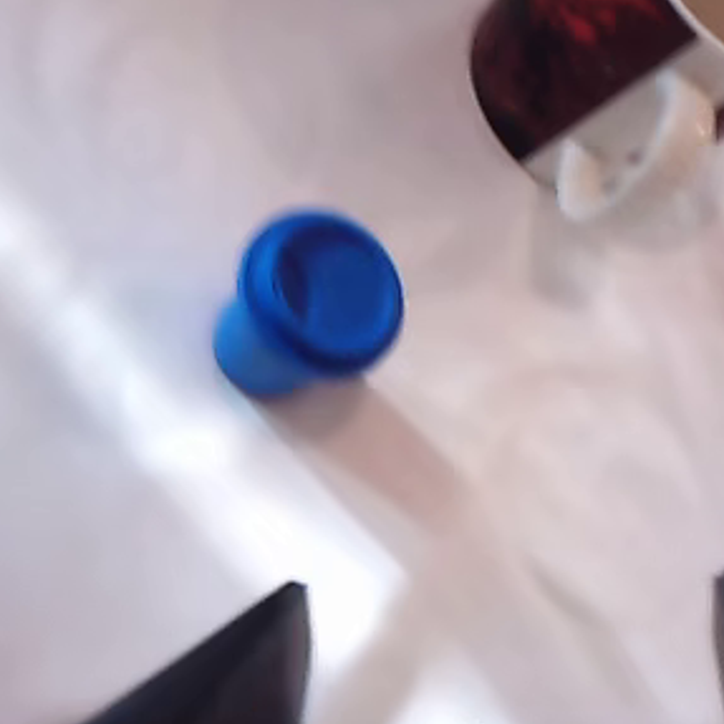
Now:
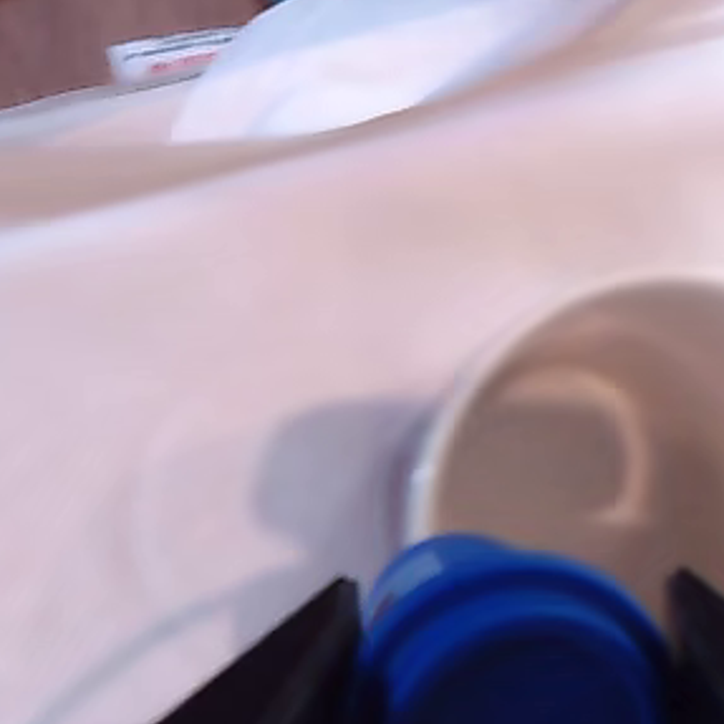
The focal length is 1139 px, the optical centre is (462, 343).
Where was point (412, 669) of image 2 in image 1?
moved
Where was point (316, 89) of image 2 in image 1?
out of view
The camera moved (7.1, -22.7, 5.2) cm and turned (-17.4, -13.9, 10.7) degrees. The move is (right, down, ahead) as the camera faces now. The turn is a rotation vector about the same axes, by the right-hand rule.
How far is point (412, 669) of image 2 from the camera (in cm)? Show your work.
Match in image 1: it moved, so can't triangulate
Estimated depth ≈ 10.3 cm
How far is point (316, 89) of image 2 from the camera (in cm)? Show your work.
Match in image 1: out of view, so can't triangulate
Estimated depth ≈ 35.6 cm
